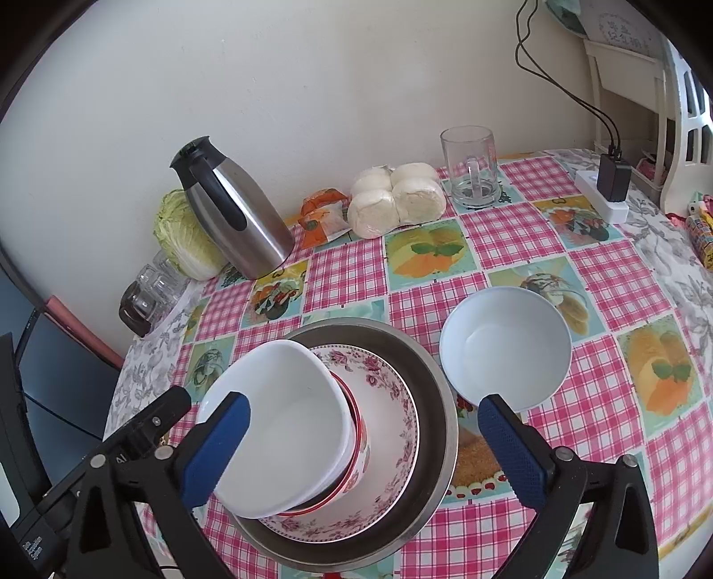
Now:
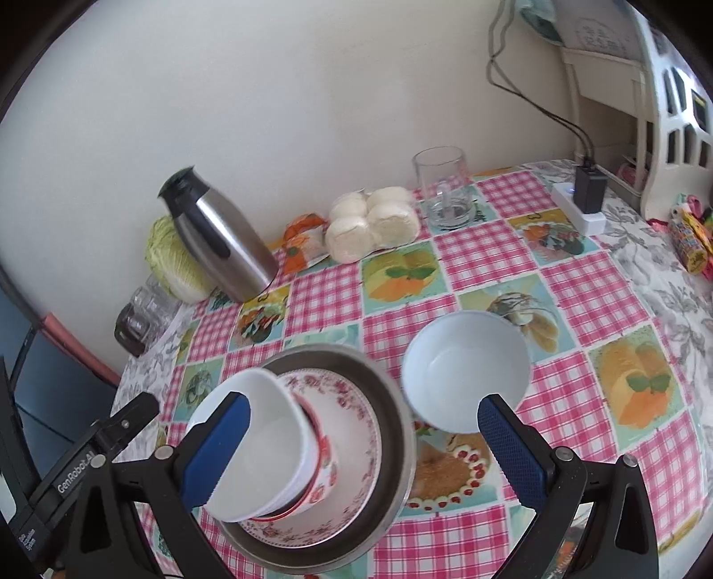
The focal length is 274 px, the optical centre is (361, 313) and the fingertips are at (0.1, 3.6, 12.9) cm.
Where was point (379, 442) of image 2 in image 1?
[417, 423]
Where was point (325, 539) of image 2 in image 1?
[357, 532]
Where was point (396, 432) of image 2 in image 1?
[433, 412]
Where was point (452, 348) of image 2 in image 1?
[489, 325]
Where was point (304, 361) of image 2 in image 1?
[329, 336]
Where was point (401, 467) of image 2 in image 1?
[443, 451]
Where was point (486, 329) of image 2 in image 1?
[524, 306]
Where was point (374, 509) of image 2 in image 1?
[411, 498]
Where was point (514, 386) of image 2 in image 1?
[554, 367]
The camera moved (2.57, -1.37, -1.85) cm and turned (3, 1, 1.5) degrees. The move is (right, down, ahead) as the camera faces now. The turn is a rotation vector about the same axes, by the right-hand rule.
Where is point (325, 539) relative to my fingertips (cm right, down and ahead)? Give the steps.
In image 1: (357, 532)
Lens distortion: too large to triangulate
Depth ≈ 15.4 cm
Right of the camera ≈ -2.7 cm
Down from the camera ≈ 17.1 cm
From the fingertips = (right, down, depth) − fingertips = (-2.7, 17.1, 15.4) − (0.1, 3.6, 12.9) = (-2.8, 13.5, 2.5) cm
Between the fingers? no
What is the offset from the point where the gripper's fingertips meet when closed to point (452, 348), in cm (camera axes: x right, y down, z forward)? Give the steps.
In image 1: (489, 325)
Lens distortion: too large to triangulate
Depth ≈ 25.8 cm
Right of the camera ≈ 9.0 cm
Down from the camera ≈ 3.4 cm
From the fingertips = (right, down, depth) − fingertips = (9.0, 3.4, 25.8) − (0.1, 3.6, 12.9) = (8.9, -0.2, 12.9) cm
Between the fingers? no
